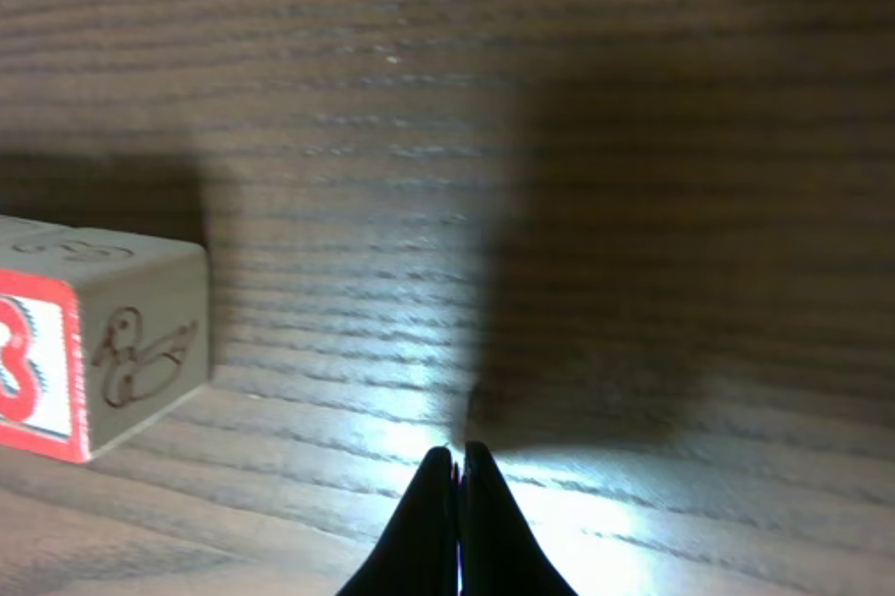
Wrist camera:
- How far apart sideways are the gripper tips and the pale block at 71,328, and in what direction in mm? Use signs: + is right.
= -54
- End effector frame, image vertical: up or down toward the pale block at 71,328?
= up
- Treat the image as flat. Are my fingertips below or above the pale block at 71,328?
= below
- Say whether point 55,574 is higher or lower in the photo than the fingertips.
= lower
